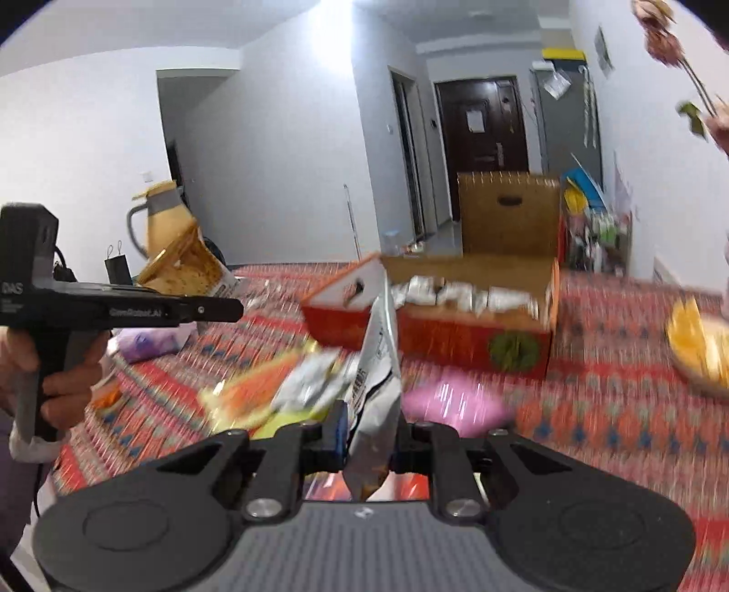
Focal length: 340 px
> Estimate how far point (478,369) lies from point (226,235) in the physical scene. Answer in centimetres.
approx 416.7 centimetres
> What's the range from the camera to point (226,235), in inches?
Point (226,235) sits about 152.7 inches away.
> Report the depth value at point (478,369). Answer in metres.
I'd estimate 0.363 metres.
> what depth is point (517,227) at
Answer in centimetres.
Maybe 109.9 centimetres.
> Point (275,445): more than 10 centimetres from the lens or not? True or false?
False
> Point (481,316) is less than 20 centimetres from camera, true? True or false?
False
